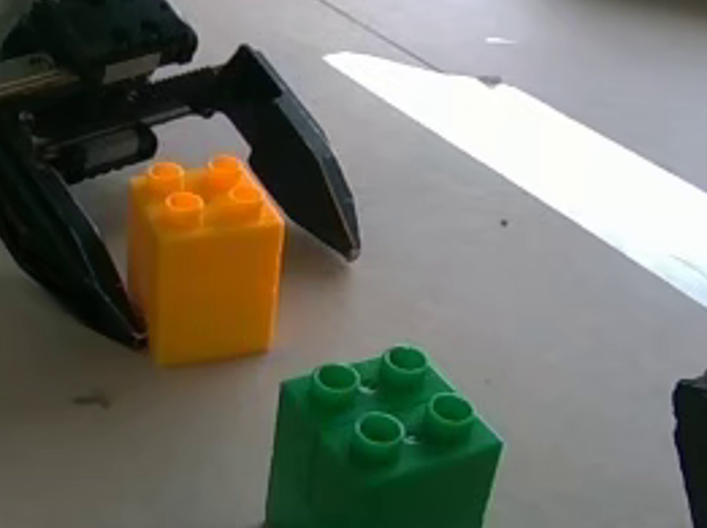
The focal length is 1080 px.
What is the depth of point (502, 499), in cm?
23.2
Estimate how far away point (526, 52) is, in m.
0.447
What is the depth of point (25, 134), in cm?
27.9
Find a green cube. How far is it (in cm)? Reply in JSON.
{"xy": [383, 456], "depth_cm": 18.8}
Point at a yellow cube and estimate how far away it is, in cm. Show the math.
Location: (201, 226)
Edge pixels: (205, 169), (205, 361)
Size in the image = 361 − 169 = 192 px
Physical size ≈ 4.7 cm
Distance from the camera = focal length × physical size / size in the image = 1080 × 4.7 / 192 = 26.4 cm
